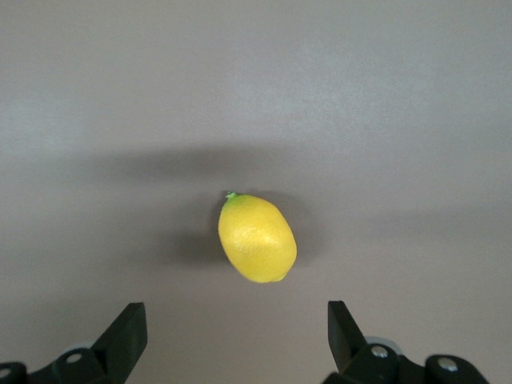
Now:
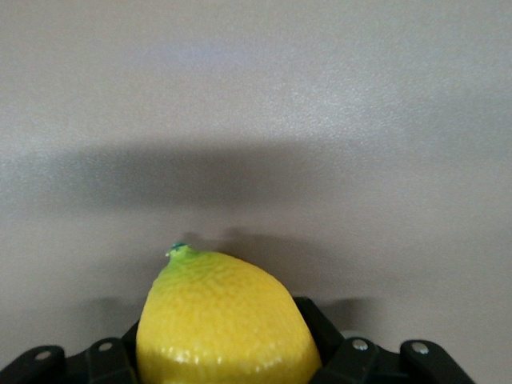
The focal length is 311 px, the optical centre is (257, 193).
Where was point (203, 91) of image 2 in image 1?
[255, 121]
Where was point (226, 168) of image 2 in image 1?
[263, 155]
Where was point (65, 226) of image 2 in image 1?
[187, 178]
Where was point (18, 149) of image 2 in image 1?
[170, 142]
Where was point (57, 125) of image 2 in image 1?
[189, 132]
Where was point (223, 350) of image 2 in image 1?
[265, 219]
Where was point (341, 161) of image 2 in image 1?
[313, 154]
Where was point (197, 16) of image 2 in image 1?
[255, 89]
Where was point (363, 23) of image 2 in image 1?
[325, 97]
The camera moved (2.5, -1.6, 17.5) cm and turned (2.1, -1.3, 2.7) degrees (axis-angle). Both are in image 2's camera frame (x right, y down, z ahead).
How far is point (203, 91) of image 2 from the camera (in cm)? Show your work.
Same point in image 1: (255, 121)
Lens distortion: small
Without the rotation = (255, 121) rotated by (-2.1, 1.3, -2.7) degrees = (259, 133)
Disparity in x = 259 − 203 = 56 px
Pixels from centre = 259 − 257 = 2 px
Depth = (focal length × move right − pixels from centre × move ahead) ÷ disparity = (311 × 2.5 − 2 × 17.5) ÷ 56 = (777.5 − 35) ÷ 56 = 742.5 ÷ 56 = 13.3 cm
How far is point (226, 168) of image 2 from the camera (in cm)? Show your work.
Same point in image 1: (263, 155)
Lens distortion: small
Without the rotation = (263, 155) rotated by (-2.1, 1.3, -2.7) degrees = (269, 166)
Disparity in x = 269 − 226 = 43 px
Pixels from centre = 269 − 257 = 12 px
Depth = (focal length × move right − pixels from centre × move ahead) ÷ disparity = (311 × 2.5 − 12 × 17.5) ÷ 43 = (777.5 − 210) ÷ 43 = 567.5 ÷ 43 = 13.2 cm
